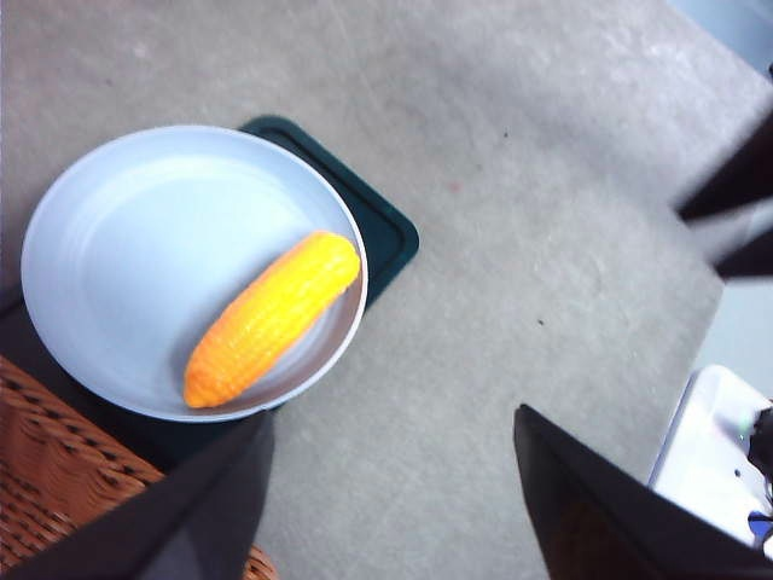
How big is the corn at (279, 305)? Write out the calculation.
True size ≈ 13.7 cm
Endpoints: (185, 400), (346, 239)
Apparent size = sqrt((346 - 185)^2 + (400 - 239)^2) = 228 px
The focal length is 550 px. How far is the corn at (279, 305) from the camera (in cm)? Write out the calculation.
Depth = focal length * true size / apparent size = 550 * 13.7 / 228 = 33.0 cm
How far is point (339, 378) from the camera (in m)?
0.37
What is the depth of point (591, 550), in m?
0.08
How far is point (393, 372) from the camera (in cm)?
38.1
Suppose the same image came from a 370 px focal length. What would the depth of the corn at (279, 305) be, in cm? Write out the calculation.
Depth = focal length * true size / apparent size = 370 * 13.7 / 228 = 22.2 cm
